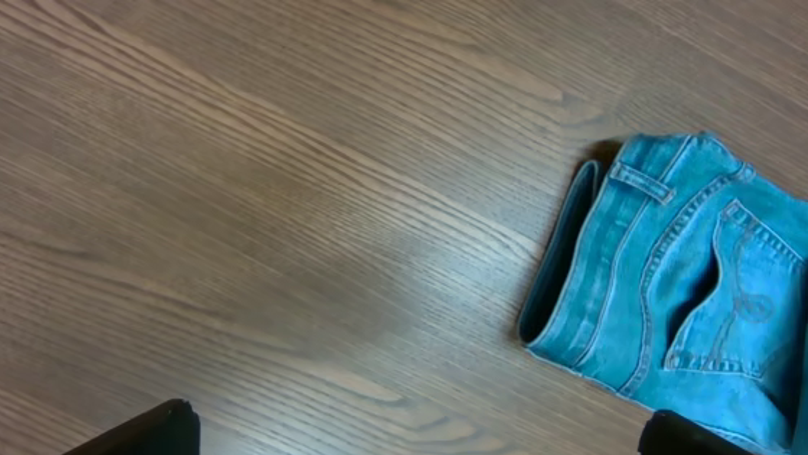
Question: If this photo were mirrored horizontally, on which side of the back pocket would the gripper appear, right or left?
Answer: right

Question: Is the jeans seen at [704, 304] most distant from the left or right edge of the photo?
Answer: left

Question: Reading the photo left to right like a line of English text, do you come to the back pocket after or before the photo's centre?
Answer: after

